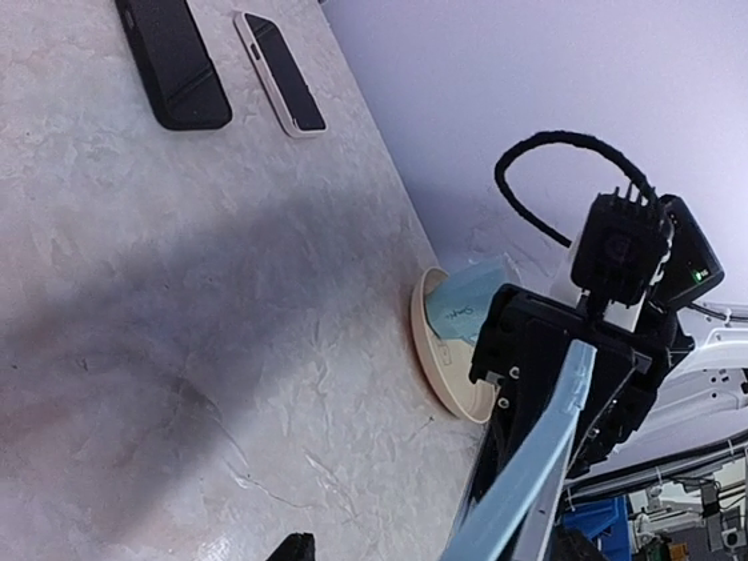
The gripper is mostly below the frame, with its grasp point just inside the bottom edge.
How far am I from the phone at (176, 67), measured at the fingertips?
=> I estimate 34.7 cm.
